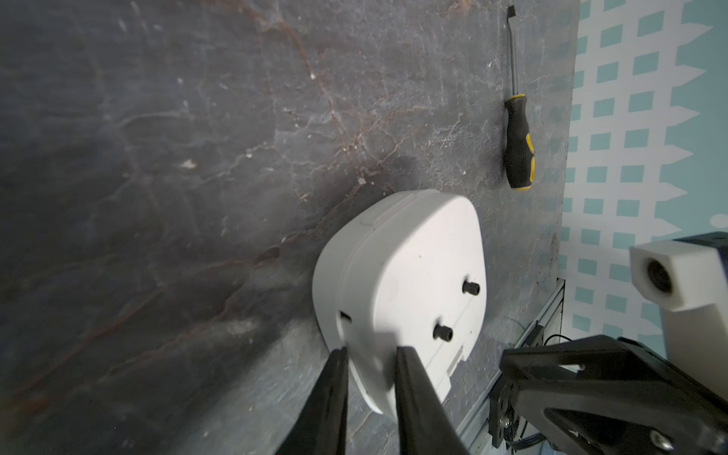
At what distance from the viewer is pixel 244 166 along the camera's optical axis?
88 millimetres

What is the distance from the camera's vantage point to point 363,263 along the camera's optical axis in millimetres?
96

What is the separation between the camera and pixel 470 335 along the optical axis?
14.6 centimetres

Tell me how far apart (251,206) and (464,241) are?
0.100m

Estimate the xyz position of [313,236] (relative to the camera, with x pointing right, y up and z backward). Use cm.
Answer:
(-2.3, -0.6, -11.0)

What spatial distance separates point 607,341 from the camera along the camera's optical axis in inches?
7.24

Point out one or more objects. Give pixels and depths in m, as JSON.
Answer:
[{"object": "screwdriver", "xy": [519, 153], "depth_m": 0.241}]

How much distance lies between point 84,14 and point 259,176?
0.053 metres

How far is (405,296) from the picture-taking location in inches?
3.85

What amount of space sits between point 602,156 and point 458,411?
1.805ft

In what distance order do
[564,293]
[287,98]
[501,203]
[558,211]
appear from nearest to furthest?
[287,98]
[501,203]
[558,211]
[564,293]

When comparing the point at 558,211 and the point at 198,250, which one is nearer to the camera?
the point at 198,250

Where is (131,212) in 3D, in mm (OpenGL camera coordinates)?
(-64, 2, -69)

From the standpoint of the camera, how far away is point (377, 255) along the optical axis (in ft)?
0.313

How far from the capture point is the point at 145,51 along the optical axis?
0.225 feet

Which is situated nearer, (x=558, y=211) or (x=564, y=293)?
(x=558, y=211)

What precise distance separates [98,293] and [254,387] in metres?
0.059

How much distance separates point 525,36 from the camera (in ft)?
0.887
